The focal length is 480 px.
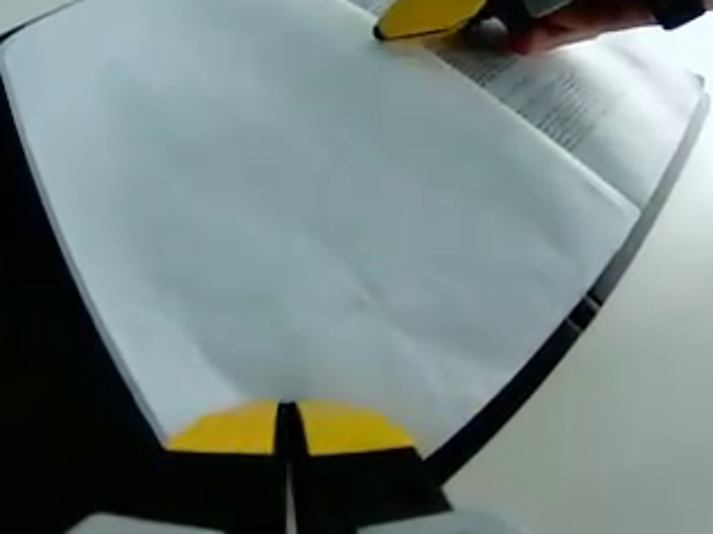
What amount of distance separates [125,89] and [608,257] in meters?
0.219

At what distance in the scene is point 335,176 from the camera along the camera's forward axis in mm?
172

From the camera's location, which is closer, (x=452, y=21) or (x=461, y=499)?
(x=461, y=499)

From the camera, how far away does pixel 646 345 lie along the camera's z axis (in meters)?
0.155

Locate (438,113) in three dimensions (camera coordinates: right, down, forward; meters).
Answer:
(0.036, -0.064, 0.193)

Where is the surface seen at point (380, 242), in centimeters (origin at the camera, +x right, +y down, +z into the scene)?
(0.8, -0.8, 15.9)

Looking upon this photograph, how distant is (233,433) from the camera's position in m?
0.092

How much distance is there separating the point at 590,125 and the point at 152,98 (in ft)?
0.672

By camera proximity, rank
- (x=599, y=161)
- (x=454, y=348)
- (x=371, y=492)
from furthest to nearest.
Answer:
(x=599, y=161)
(x=454, y=348)
(x=371, y=492)

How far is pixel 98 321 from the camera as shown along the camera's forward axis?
0.132 meters

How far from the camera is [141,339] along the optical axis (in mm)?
132

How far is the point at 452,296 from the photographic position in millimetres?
152

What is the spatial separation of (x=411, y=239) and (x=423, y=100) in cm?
7.2

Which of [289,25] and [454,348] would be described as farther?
[289,25]

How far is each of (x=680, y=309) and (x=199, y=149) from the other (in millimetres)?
208

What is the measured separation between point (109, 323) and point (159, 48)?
0.486 ft

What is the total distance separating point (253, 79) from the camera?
0.640ft

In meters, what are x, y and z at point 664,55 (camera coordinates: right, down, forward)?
(0.245, -0.145, 0.284)

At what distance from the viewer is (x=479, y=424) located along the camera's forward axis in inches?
5.28

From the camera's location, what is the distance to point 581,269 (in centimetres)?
16.3

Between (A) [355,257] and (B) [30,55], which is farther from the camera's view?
(B) [30,55]

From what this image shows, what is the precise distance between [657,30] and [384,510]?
41.9 centimetres

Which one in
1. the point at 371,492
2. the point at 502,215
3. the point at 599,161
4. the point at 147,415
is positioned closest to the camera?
the point at 371,492
